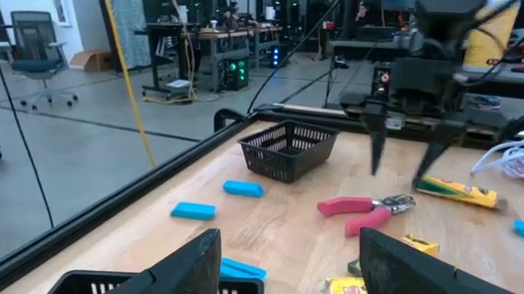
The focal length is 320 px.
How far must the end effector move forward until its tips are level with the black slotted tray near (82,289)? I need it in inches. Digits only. 4.2
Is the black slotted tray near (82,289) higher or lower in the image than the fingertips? lower
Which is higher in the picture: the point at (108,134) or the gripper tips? the point at (108,134)
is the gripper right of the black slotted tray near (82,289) yes
